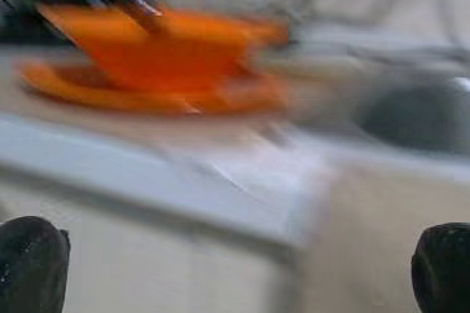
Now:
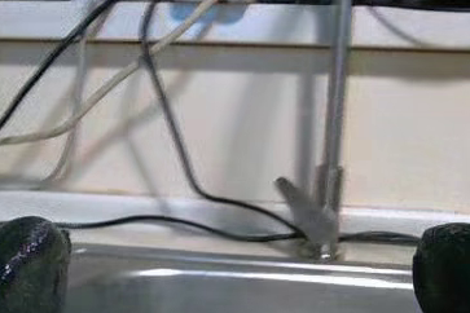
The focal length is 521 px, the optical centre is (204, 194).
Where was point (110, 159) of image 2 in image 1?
[415, 7]
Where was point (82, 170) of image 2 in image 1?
[389, 17]
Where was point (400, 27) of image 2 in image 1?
out of view
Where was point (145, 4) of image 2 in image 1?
out of view
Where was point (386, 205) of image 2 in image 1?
out of view
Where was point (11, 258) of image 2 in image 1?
on the gripper
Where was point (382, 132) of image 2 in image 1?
out of view
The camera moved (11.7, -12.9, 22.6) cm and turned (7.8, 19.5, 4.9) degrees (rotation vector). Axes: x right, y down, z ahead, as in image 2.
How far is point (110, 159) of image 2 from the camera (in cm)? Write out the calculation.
Match in image 1: (415, 7)
Lens distortion: small
With the camera's turn undone = (415, 7) rotated by (-7.8, -19.5, -4.9) degrees = (211, 86)
Disparity in x = 211 - 110 = 101 px
Pixels from centre = 211 - 204 = 7 px
Depth = (focal length * move right - pixels from centre * move ahead) / disparity = (521 * 11.7 - 7 * 22.6) / 101 = (6095.7 - 158.2) / 101 = 5937.5 / 101 = 58.8 cm
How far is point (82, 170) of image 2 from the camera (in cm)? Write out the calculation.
Match in image 1: (389, 17)
Lens distortion: small
With the camera's turn undone = (389, 17) rotated by (-7.8, -19.5, -4.9) degrees = (190, 94)
Disparity in x = 190 - 82 = 108 px
Pixels from centre = 190 - 204 = -14 px
Depth = (focal length * move right - pixels from centre * move ahead) / disparity = (521 * 11.7 - (-14) * 22.6) / 108 = (6095.7 - (-316.4)) / 108 = 6412.1 / 108 = 59.4 cm
